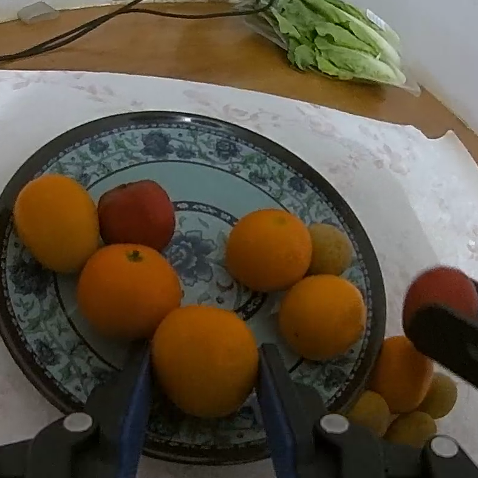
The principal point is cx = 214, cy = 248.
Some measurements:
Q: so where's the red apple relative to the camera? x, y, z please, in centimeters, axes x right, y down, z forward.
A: -2.4, -1.6, 13.6
